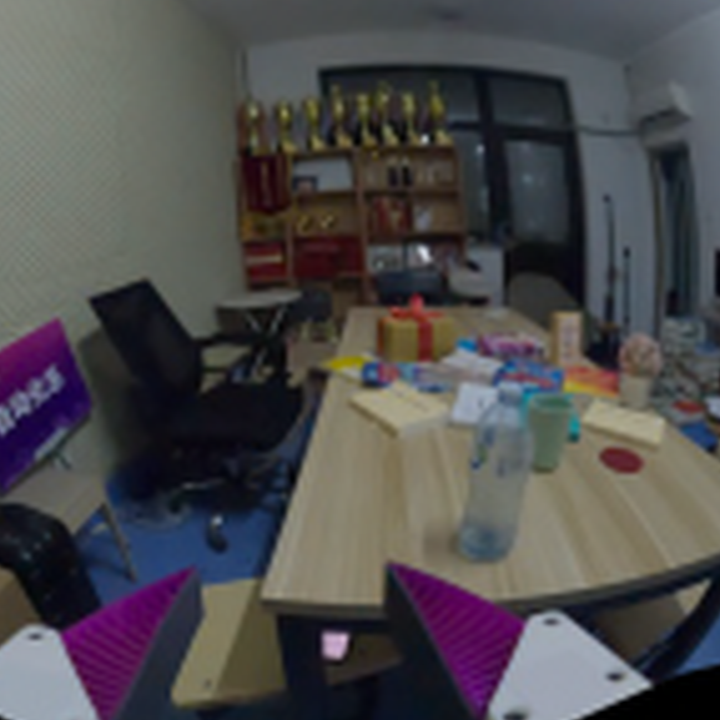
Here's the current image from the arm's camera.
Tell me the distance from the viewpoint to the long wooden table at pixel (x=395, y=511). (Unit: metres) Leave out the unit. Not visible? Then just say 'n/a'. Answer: 0.59
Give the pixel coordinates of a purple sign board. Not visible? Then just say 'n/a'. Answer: (x=22, y=410)
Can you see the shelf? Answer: Yes.
